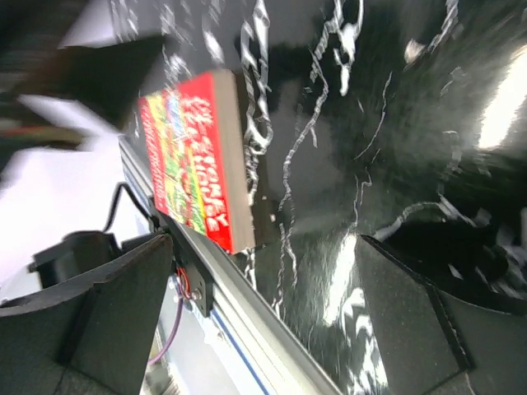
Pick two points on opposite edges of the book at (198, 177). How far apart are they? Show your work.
Real span ≈ 12.8 cm
Opposite edges: (185, 82), (207, 236)
Span in the image = √((207 - 185)² + (236 - 82)²) = 156 px
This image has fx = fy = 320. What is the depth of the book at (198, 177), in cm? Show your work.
Distance = focal length · real span / span in the image = 320 · 12.8 / 156 = 26.3 cm
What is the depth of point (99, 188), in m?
0.651
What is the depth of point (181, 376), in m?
0.683
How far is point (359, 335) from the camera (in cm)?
17.4
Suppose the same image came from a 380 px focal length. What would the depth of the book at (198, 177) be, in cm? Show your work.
Distance = focal length · real span / span in the image = 380 · 12.8 / 156 = 31.2 cm
